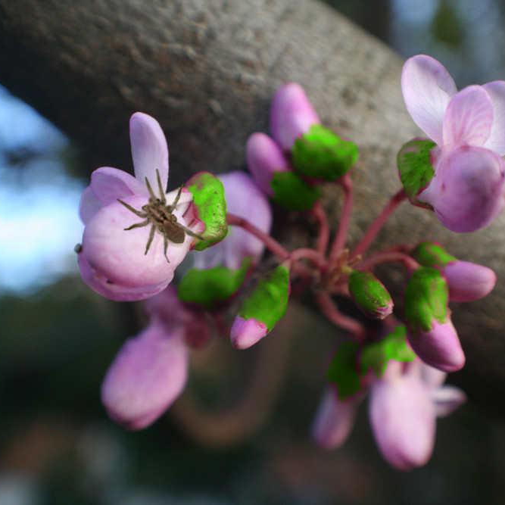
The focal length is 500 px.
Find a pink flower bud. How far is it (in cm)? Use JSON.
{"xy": [146, 375], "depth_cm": 5.4}
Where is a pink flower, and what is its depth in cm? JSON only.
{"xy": [133, 221], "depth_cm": 3.6}
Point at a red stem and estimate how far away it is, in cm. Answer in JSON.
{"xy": [344, 216], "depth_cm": 5.0}
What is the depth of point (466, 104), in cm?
3.8
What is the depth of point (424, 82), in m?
0.040
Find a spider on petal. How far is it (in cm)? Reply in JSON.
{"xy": [160, 217], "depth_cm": 3.6}
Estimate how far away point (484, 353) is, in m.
0.067
